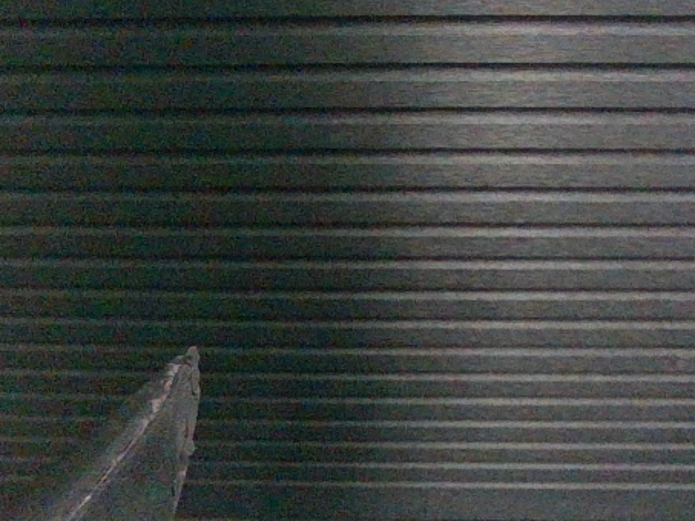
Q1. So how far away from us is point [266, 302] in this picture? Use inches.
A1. 14.8 inches.

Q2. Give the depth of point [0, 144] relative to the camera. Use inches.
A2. 13.3 inches.

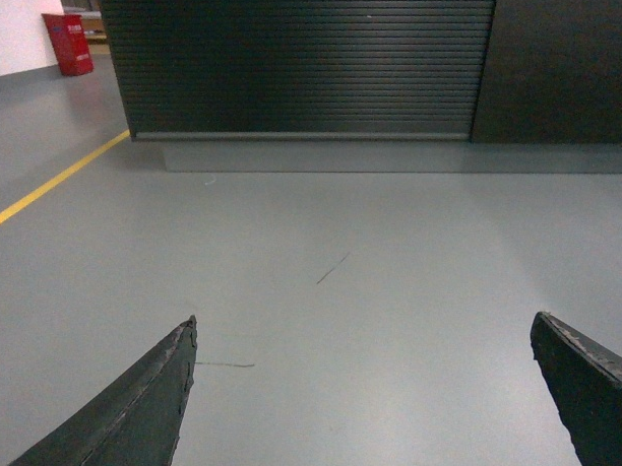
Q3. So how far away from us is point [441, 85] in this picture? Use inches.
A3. 58.0 inches.

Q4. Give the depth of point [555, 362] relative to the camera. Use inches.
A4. 3.4 inches.

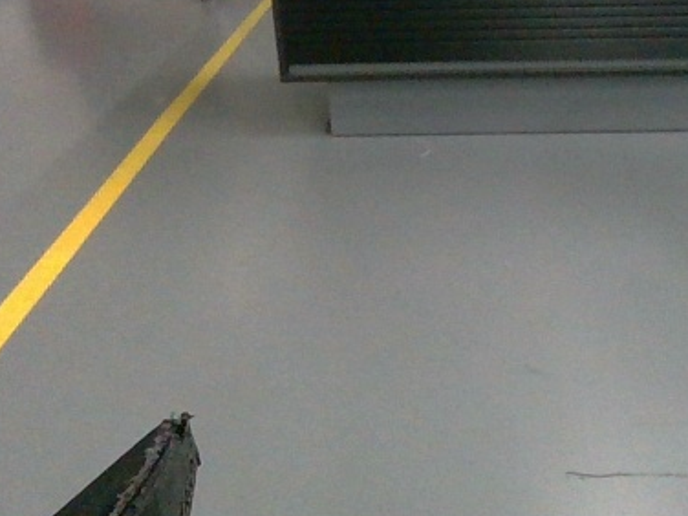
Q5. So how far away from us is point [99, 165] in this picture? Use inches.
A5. 65.8 inches.

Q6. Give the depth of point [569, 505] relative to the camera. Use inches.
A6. 30.6 inches.

